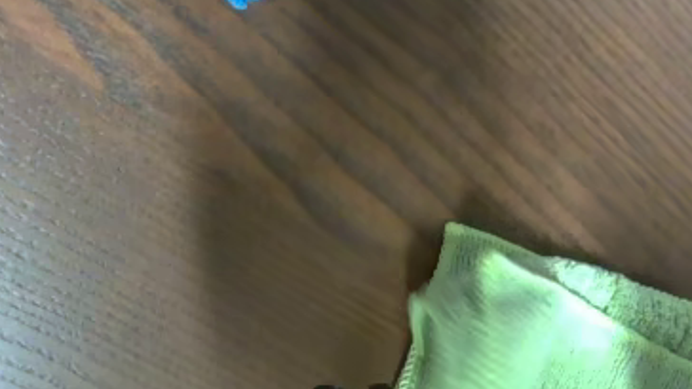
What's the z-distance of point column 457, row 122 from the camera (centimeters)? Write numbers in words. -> Twenty-three centimetres
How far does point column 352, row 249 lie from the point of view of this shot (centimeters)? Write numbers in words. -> Twenty-one centimetres
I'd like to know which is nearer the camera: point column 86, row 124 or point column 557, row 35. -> Point column 86, row 124
